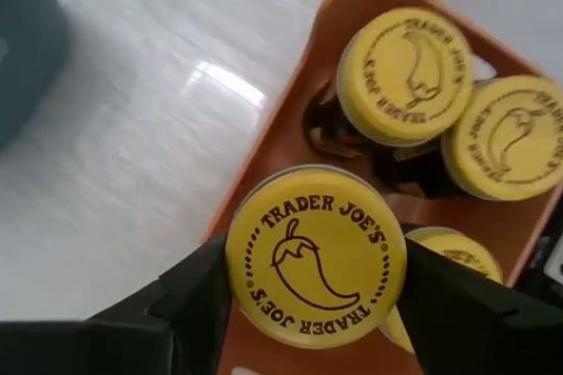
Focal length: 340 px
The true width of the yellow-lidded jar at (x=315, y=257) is 4.5 cm.
